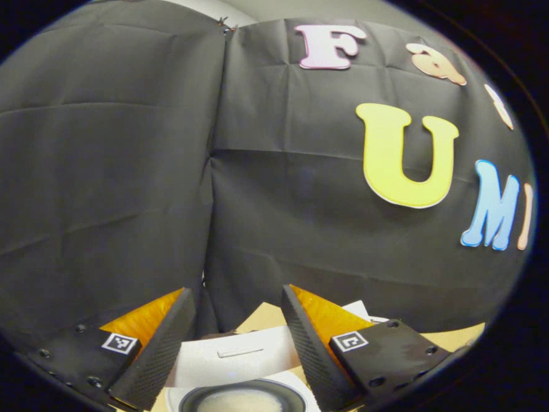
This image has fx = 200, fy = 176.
1. does the camera sit more than 300 mm from the surface at [319, 255]
Reply YES or NO.
YES.
2. How far is it from the surface at [182, 136] over to the surface at [207, 85]?
About 258 mm.
3. Depth estimate for the surface at [197, 75], please.
About 535 mm.
